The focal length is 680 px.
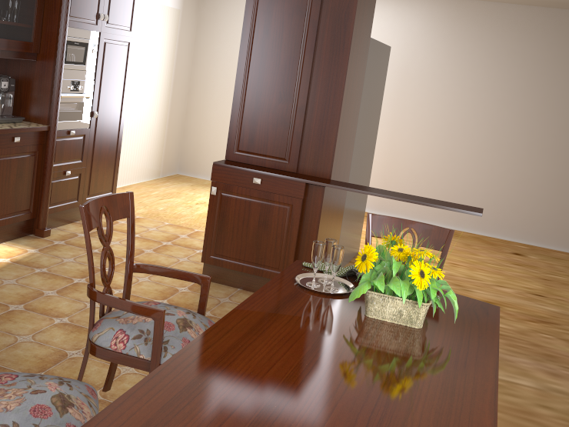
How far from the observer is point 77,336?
345 centimetres

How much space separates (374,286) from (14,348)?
6.40 feet

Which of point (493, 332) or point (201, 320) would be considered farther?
point (201, 320)

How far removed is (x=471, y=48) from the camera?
708 centimetres

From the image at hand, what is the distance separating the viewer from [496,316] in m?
2.26

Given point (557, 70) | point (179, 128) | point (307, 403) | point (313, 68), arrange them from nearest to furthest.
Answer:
point (307, 403), point (313, 68), point (557, 70), point (179, 128)

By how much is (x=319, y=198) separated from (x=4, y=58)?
2.30m

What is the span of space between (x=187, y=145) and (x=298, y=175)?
4207 mm

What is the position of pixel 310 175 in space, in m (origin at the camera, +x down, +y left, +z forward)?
(-0.24, -0.17, 4.35)

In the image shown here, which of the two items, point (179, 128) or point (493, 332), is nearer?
point (493, 332)

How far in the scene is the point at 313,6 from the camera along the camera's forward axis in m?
4.15

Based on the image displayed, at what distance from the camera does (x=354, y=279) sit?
242 cm

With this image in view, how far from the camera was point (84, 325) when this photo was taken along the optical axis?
3.60 m

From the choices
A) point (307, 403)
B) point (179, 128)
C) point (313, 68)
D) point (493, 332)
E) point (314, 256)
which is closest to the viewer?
point (307, 403)

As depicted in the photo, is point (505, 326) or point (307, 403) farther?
point (505, 326)

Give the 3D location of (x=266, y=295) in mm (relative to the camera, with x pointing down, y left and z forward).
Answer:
(251, 56, 2133)

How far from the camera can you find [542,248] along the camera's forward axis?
7.09m

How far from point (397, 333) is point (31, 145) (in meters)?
3.55

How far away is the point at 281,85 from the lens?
169 inches

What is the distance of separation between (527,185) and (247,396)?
6270 mm

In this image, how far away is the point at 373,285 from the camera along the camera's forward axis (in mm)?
2147

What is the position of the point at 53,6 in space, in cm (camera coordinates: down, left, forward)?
(-145, 163, 467)

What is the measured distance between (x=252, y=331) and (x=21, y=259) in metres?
3.05
